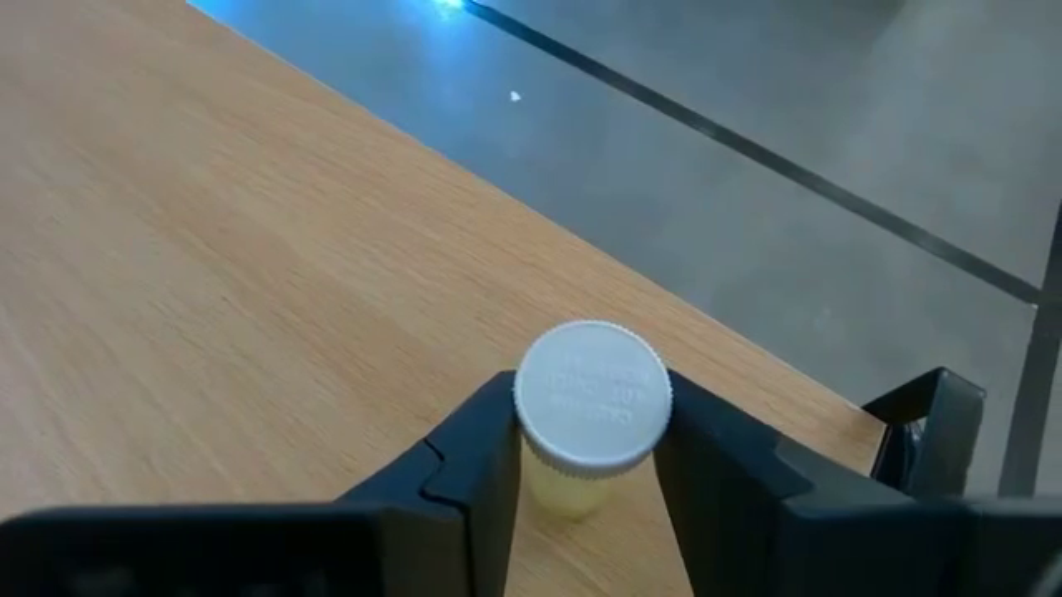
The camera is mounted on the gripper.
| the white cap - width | 2.6 cm |
